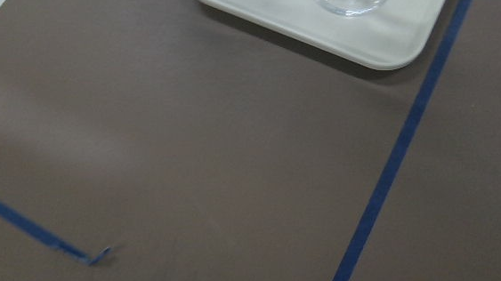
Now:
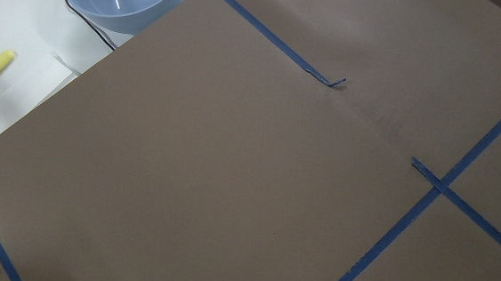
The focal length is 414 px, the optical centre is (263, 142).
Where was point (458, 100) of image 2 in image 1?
[280, 226]
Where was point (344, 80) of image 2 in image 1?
[108, 250]
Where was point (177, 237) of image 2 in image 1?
out of view
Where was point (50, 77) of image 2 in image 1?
out of view
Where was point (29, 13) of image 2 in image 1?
out of view
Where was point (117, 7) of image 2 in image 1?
out of view
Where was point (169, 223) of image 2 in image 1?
out of view
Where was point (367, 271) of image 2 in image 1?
out of view
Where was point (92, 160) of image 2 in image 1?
out of view
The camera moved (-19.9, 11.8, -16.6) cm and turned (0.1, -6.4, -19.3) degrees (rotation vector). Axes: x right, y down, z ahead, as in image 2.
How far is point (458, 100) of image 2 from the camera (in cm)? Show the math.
Match in image 1: (280, 226)
Lens distortion: small
Without the rotation = (280, 226) rotated by (-0.1, 6.4, 19.3) degrees = (297, 236)
Shift in x = 297 - 458 = -161 px
Pixels from centre = 297 - 263 = 34 px
Depth = (focal length * move right - pixels from centre * move ahead) / shift = (414 * (-19.9) - 34 * (-16.6)) / (-161) = (-8238.6 - (-564.4)) / (-161) = -7674.2 / (-161) = 47.7 cm
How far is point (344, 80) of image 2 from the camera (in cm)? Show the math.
Match in image 1: (108, 250)
Lens distortion: small
Without the rotation = (108, 250) rotated by (-0.1, 6.4, 19.3) degrees = (132, 199)
Shift in x = 132 - 344 = -212 px
Pixels from centre = 132 - 263 = -131 px
Depth = (focal length * move right - pixels from centre * move ahead) / shift = (414 * (-19.9) - (-131) * (-16.6)) / (-212) = (-8238.6 - 2174.6) / (-212) = -10413.2 / (-212) = 49.1 cm
